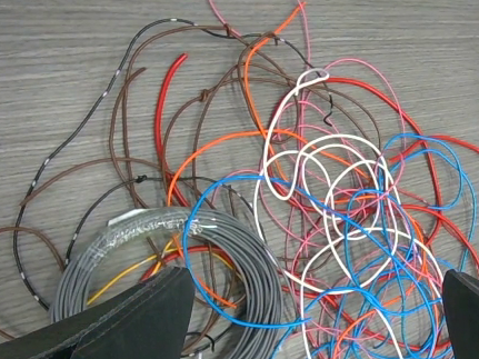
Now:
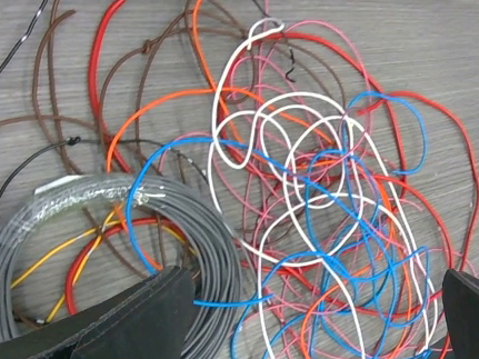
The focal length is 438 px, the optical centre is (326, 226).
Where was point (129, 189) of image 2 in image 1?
[186, 221]
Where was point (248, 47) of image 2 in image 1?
[295, 94]
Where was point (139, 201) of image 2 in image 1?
[194, 231]
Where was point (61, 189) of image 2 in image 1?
[130, 221]
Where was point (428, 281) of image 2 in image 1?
hidden
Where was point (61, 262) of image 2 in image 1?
[127, 284]
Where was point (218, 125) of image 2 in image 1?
[266, 163]
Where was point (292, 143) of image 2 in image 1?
[332, 181]
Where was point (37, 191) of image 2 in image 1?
[110, 223]
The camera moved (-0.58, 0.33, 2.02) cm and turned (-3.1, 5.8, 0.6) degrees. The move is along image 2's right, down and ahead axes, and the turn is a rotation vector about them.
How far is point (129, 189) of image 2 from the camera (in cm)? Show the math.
Match in image 1: (186, 221)
Lens distortion: small
Corrected for the turn = (186, 221) rotated by (3.1, -5.8, -0.6) degrees = (135, 198)
Shift in y = 198 - 189 = 9 px, too small to triangulate
Estimated depth ~ 20.7 cm
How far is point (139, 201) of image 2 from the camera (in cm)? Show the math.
Match in image 1: (194, 231)
Lens distortion: small
Corrected for the turn = (194, 231) rotated by (3.1, -5.8, -0.6) degrees = (144, 209)
Shift in y = 209 - 201 = 8 px, too small to triangulate
Estimated depth ~ 21.2 cm
